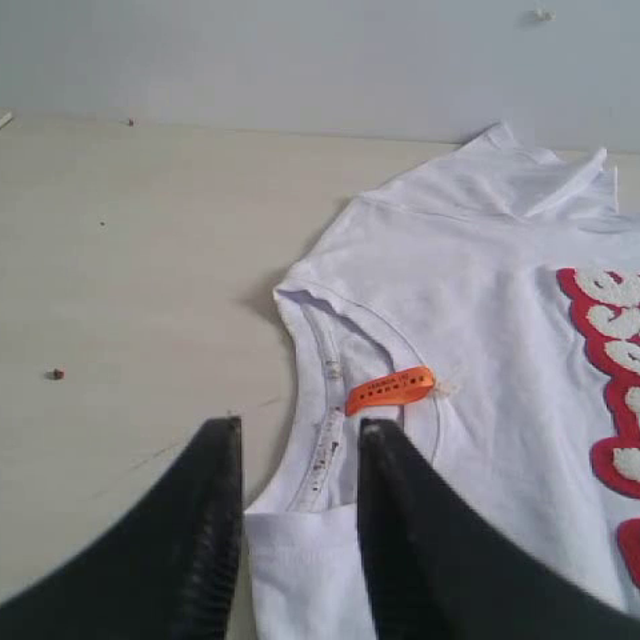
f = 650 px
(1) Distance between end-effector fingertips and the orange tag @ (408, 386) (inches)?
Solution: 9.5 in
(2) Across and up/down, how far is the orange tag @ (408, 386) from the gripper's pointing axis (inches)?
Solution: right 2.3 in and down 3.9 in
